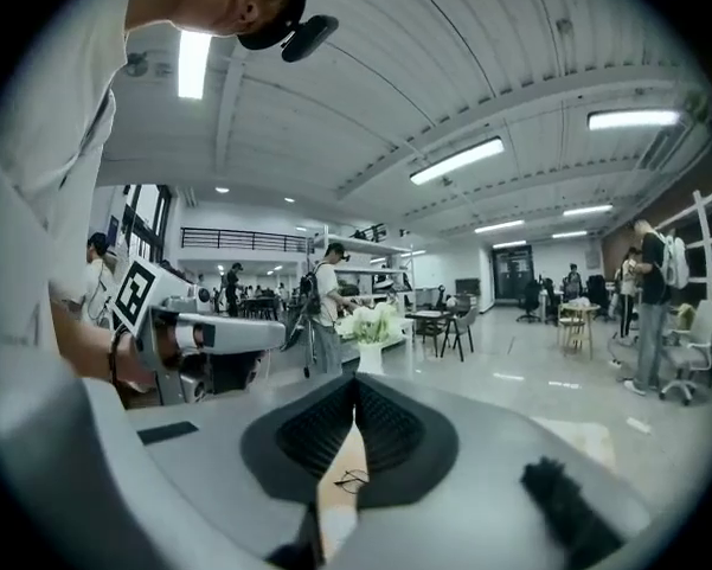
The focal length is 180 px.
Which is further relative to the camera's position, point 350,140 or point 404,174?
point 404,174

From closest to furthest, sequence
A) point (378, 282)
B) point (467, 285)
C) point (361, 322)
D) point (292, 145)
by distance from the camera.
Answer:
point (361, 322) < point (292, 145) < point (378, 282) < point (467, 285)

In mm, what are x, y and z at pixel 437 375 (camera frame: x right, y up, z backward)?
(1049, -1166, -2027)

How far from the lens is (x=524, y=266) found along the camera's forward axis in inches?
159.89

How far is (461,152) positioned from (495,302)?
5.108 metres

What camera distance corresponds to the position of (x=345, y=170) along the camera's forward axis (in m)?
2.420

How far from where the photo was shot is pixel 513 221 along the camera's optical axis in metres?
3.216

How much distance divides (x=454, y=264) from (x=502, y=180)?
2719 mm

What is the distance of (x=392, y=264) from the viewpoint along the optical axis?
11.672 feet

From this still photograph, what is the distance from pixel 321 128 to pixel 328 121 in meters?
0.126

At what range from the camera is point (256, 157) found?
1873 mm

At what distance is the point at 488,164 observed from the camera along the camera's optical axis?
78.82 inches

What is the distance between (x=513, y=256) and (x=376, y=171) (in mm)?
4947

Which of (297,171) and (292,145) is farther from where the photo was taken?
(297,171)

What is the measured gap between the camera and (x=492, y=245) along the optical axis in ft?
14.864

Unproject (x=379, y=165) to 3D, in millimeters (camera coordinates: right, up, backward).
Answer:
(327, 1695, -2223)

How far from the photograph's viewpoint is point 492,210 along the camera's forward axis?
3392mm

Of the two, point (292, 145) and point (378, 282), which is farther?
point (378, 282)

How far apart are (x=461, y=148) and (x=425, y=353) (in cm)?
308.0

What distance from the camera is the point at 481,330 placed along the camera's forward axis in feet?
11.348

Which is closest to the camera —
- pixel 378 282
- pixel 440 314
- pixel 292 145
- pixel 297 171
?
pixel 292 145

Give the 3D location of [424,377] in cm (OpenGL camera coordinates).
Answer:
(86.7, -117.7, -202.4)

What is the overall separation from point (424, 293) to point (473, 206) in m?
2.449
